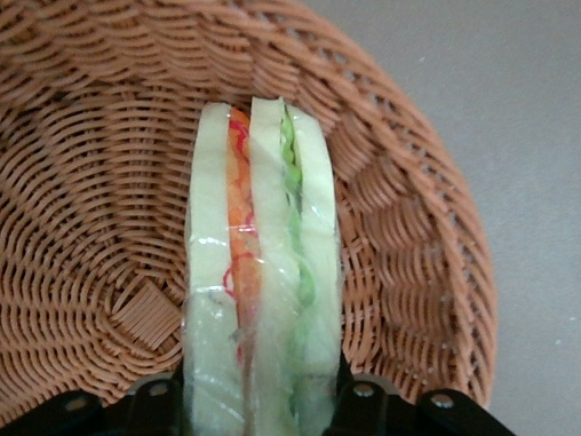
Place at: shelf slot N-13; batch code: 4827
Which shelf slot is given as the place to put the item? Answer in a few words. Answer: Slot N-13
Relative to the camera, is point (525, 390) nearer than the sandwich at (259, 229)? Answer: no
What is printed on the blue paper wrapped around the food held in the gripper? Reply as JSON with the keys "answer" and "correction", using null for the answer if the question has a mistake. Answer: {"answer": null, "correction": "The food is wrapped in clear plastic, not blue paper."}
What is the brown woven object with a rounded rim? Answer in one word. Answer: Basket
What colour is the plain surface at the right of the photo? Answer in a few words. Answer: Grey
